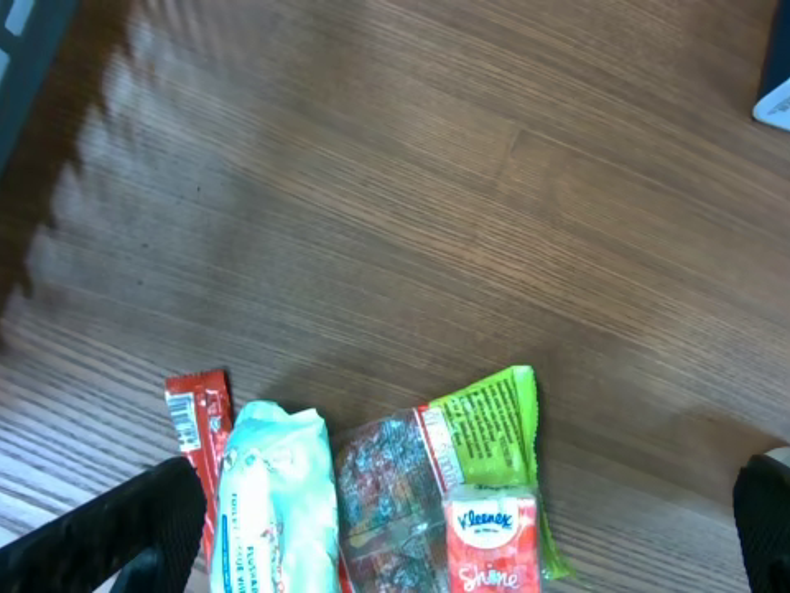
Q1. How far to the left or right of where the gripper is pointing is the red stick packet seen at [198, 392]?
A1. left: 0.160 metres

Q2. How far from the camera would you say the red stick packet seen at [198, 392] is?
A2. roughly 0.311 metres

